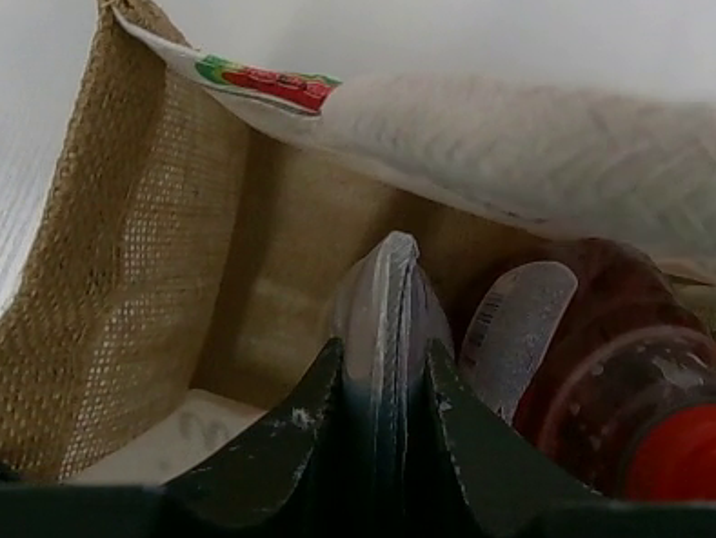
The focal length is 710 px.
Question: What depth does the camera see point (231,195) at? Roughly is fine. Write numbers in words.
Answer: twenty-four centimetres

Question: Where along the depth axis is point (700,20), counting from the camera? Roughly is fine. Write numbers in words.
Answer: twenty-nine centimetres

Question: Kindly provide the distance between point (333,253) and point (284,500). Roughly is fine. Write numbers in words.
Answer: twenty-two centimetres

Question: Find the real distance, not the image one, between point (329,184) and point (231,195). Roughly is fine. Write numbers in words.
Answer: six centimetres

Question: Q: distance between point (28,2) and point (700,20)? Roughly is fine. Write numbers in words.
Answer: twenty-eight centimetres

